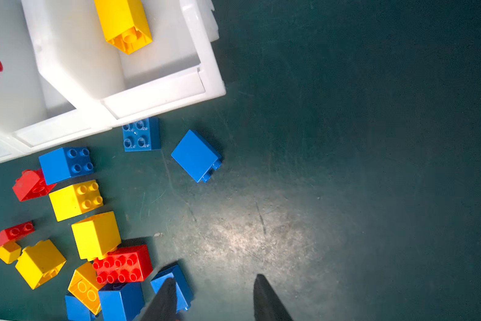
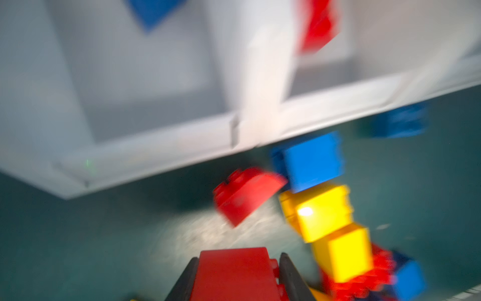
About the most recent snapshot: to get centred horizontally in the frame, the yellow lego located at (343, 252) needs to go left.
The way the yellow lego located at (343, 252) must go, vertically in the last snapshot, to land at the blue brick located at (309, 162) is up.
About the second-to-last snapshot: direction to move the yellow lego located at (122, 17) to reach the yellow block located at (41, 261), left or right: left
